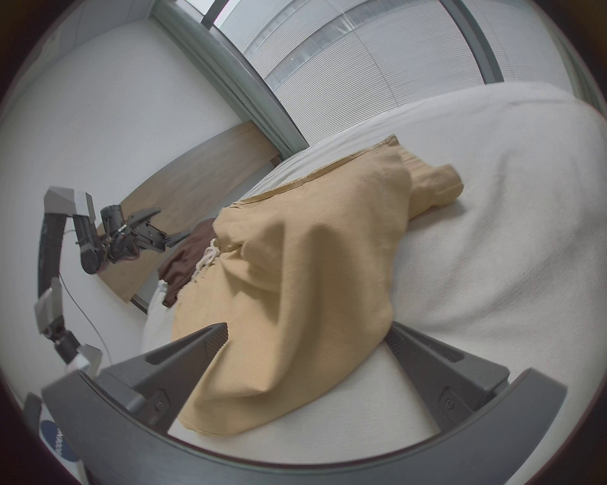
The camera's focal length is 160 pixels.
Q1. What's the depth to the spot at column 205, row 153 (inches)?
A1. around 36.3 inches

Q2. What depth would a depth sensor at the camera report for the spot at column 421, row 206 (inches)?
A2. around 4.1 inches

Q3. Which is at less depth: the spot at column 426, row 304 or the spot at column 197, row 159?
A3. the spot at column 426, row 304

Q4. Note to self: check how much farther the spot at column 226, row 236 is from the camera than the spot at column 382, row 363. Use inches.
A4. around 6.5 inches

